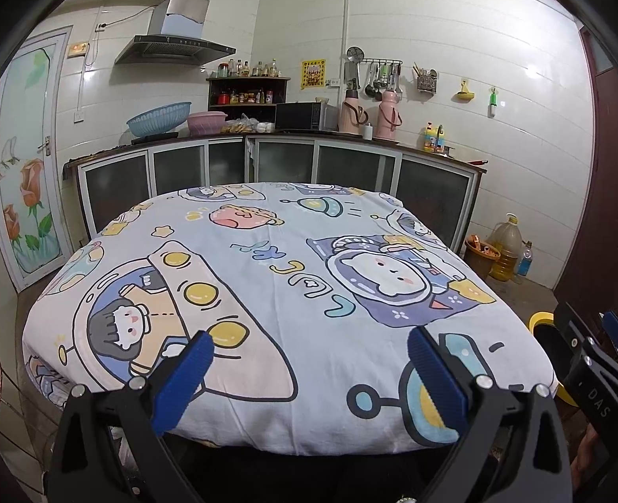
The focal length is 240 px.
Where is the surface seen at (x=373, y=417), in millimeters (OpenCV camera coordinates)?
(54, 138, 163)

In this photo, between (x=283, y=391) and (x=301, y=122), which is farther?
(x=301, y=122)

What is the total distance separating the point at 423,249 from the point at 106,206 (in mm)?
1623

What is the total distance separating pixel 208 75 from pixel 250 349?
2.61m

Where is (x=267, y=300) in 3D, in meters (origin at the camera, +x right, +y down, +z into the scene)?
(-0.051, 0.060, 0.290)

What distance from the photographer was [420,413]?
162mm

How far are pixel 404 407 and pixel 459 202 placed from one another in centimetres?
140.4

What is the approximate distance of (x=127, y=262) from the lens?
1.054ft

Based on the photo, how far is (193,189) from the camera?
0.72 m

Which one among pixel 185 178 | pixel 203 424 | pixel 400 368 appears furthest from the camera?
pixel 185 178

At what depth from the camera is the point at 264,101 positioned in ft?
7.07

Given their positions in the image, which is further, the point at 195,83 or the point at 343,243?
the point at 195,83

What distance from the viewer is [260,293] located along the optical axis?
30.2 centimetres

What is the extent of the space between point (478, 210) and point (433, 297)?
1.77m

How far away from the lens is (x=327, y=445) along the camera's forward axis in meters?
0.15

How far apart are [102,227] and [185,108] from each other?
3.332 feet

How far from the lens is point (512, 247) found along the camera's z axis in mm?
1341

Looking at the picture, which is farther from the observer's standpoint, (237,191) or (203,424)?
(237,191)

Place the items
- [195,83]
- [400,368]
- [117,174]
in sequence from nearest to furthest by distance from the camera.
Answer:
[400,368]
[117,174]
[195,83]

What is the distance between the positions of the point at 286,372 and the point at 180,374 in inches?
5.45

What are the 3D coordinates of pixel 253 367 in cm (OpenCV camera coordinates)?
(-5.1, 10.4, 19.7)

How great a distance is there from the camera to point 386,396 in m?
0.18

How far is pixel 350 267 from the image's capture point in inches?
15.03
